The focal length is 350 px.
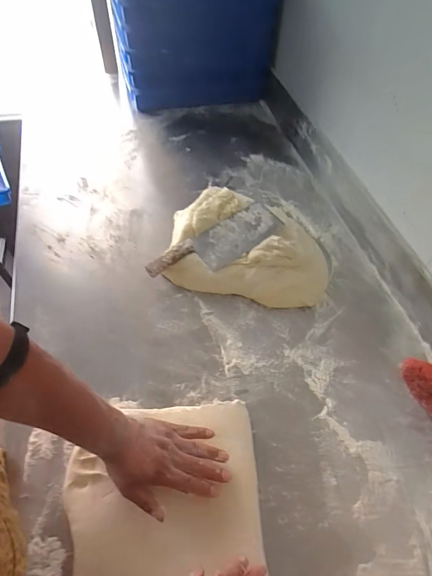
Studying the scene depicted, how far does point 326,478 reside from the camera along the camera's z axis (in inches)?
20.84

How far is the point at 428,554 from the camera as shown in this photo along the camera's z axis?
470 mm

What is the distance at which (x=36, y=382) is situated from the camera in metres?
0.389

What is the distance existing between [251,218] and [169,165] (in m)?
0.352

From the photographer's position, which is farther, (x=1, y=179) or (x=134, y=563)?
(x=1, y=179)

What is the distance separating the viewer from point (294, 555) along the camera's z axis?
0.462 meters

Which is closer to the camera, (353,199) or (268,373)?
(268,373)

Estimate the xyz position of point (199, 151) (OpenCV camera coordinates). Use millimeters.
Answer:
(-49, -403, 1074)

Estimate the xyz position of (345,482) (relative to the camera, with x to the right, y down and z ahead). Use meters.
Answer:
(0.210, 0.314, 0.527)

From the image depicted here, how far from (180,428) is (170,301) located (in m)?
0.292

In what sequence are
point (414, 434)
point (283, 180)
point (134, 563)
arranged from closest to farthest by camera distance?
1. point (134, 563)
2. point (414, 434)
3. point (283, 180)

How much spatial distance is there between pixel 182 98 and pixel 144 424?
104.9cm

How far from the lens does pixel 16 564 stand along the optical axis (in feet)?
1.026

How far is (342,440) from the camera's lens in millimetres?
569

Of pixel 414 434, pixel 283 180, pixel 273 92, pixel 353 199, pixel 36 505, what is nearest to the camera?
pixel 36 505

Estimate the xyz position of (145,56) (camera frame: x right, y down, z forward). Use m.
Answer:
(-0.197, -0.646, 1.041)

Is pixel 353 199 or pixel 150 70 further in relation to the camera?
pixel 150 70

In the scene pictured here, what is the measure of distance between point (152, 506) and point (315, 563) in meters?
0.252

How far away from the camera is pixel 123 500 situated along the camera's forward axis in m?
0.461

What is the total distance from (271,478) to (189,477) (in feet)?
0.497

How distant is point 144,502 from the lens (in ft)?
1.419

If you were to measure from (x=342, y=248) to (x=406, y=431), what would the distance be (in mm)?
461

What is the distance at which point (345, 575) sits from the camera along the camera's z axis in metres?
0.448
